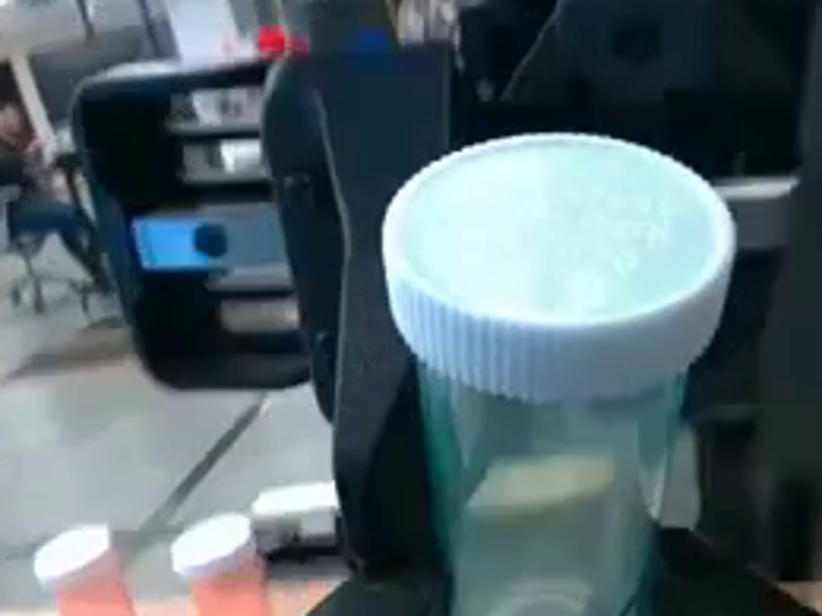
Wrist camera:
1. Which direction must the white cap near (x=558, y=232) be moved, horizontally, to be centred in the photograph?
left
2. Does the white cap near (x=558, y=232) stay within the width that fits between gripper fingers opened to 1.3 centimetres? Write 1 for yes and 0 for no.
0
